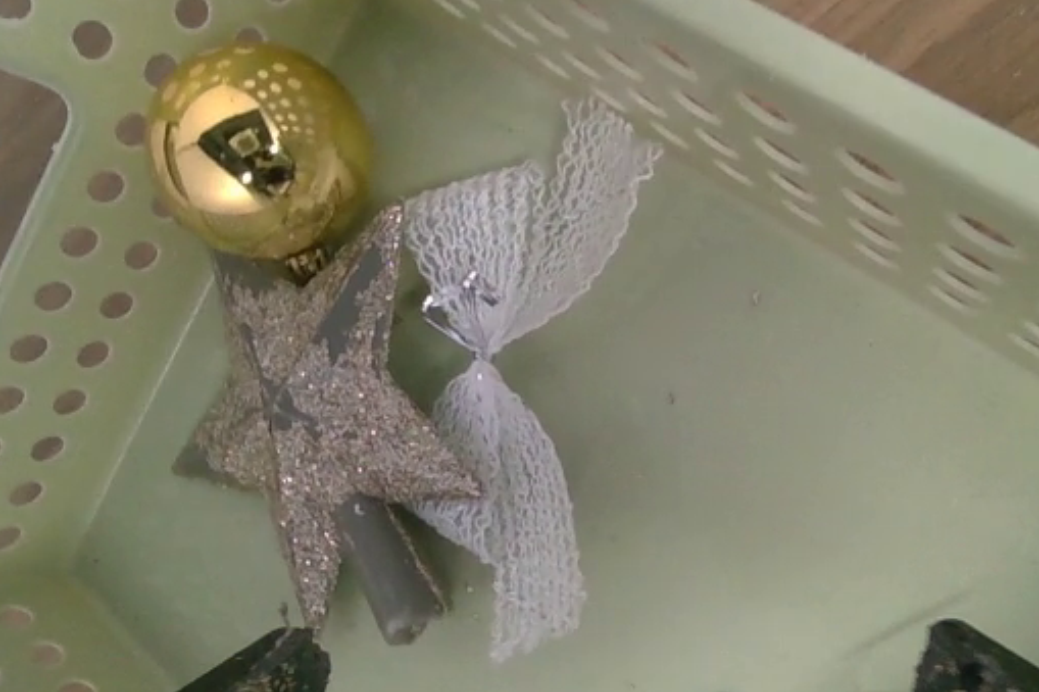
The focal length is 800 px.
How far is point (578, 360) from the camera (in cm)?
18.2
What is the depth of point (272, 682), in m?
0.083
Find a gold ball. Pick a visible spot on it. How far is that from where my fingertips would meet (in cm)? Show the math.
Where the fingertips would meet: at (617, 675), depth ≈ 9.5 cm
Gold ball: at (258, 139), depth ≈ 17.0 cm
Forward = object depth - fingertip depth = 17.0 - 9.5 = 7.5 cm
Right of the fingertips ≈ -7.6 cm
Down from the fingertips ≈ -8.7 cm
Straight-line distance = √(forward² + right² + down²) = √(7.5² + (-7.6)² + (-8.7)²) = 13.8 cm
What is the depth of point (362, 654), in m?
0.200
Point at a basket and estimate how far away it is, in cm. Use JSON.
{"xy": [888, 378], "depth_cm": 15.8}
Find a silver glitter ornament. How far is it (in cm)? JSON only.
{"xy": [313, 425], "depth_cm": 18.4}
